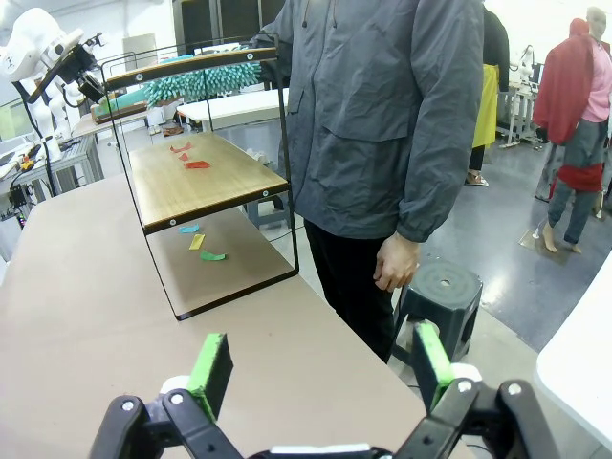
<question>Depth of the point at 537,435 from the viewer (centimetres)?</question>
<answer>6.6</answer>
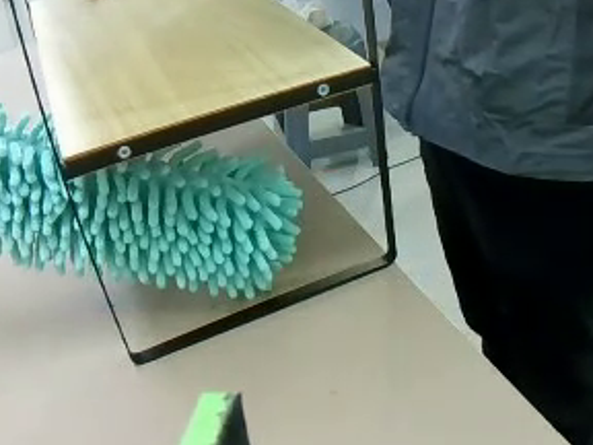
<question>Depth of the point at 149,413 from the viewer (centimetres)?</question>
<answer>46.9</answer>
